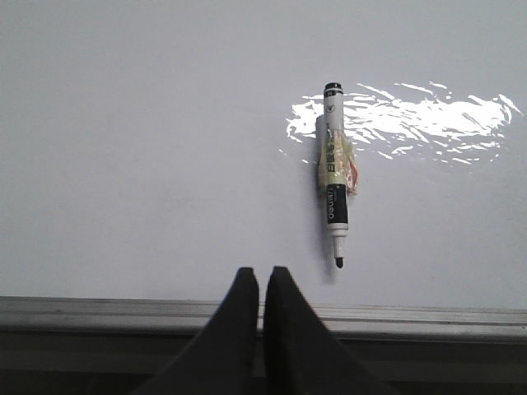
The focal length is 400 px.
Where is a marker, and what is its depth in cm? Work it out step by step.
Location: (333, 95)
Edge pixels: (334, 82), (339, 266)
Size in the image = sqrt((339 - 334)**2 + (266 - 82)**2) = 184 px
True size ~ 13.5 cm
Depth = focal length * true size / size in the image = 400 * 13.5 / 184 = 29.3 cm
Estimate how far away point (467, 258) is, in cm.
29.4
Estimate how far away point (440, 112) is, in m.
0.333
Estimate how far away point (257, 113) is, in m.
0.330
